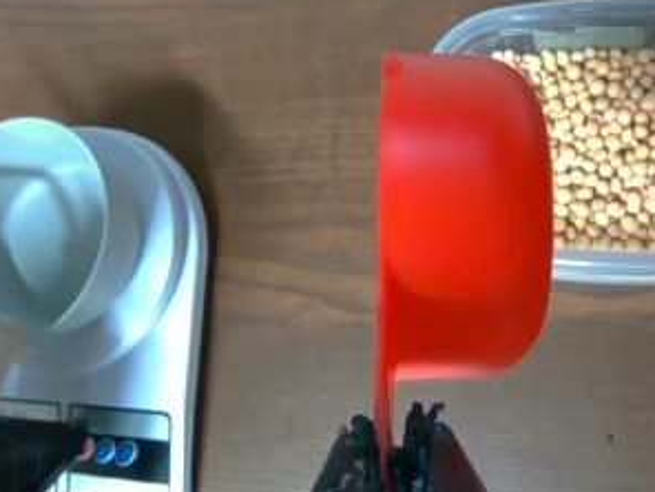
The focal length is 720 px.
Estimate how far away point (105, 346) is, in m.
0.39
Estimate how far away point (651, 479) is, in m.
0.33
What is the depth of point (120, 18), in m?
0.47
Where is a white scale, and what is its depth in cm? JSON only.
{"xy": [107, 375], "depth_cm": 39.9}
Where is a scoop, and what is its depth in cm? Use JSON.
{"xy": [461, 149], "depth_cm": 10.1}
